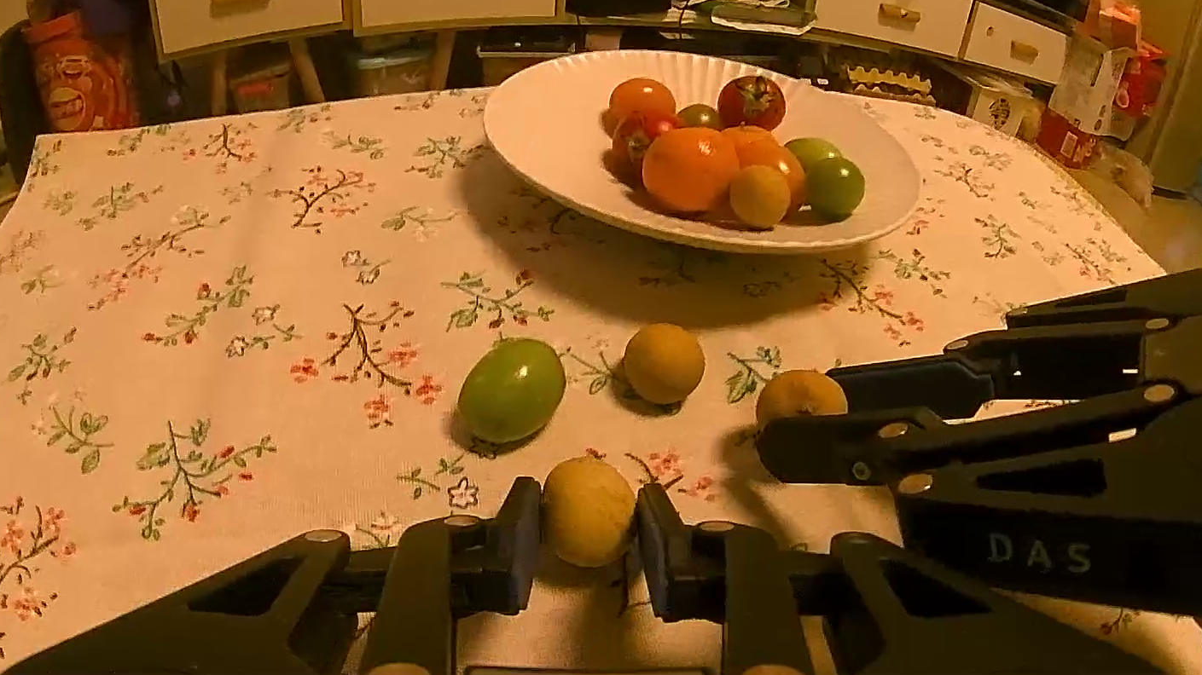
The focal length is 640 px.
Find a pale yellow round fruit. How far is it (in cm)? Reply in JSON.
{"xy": [588, 522], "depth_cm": 14.1}
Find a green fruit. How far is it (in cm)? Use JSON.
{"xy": [511, 389], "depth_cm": 18.5}
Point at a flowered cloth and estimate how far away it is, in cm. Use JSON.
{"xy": [181, 279], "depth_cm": 23.6}
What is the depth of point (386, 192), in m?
0.295
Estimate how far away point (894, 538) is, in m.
0.173
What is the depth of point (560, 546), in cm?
14.5
